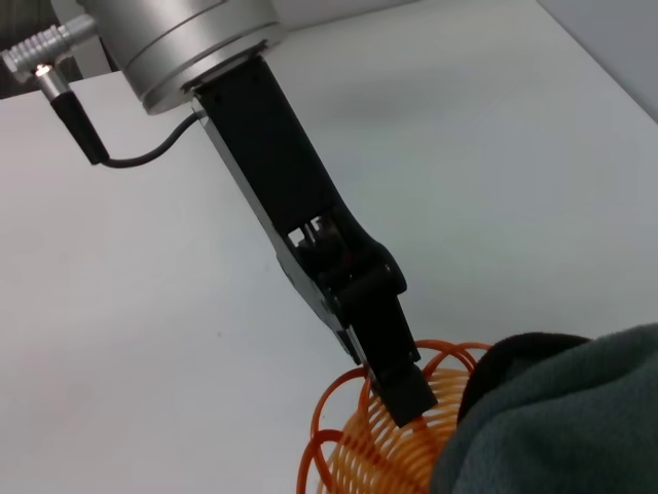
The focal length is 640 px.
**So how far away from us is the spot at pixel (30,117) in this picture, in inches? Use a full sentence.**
Judging by eye, the spot at pixel (30,117) is 18.0 in from the camera.

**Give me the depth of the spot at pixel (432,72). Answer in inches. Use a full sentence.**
The distance from the camera to the spot at pixel (432,72) is 18.3 in.

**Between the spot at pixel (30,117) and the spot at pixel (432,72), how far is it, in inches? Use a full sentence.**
Measured in 3D, the distance from the spot at pixel (432,72) to the spot at pixel (30,117) is 11.4 in.

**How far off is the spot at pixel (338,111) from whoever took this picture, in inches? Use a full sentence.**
Judging by eye, the spot at pixel (338,111) is 17.6 in from the camera.

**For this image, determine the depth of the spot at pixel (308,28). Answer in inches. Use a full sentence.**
In camera coordinates, the spot at pixel (308,28) has a depth of 20.1 in.

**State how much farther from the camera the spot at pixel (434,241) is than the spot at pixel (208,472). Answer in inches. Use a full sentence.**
The spot at pixel (434,241) is farther from the camera than the spot at pixel (208,472) by 2.3 in.

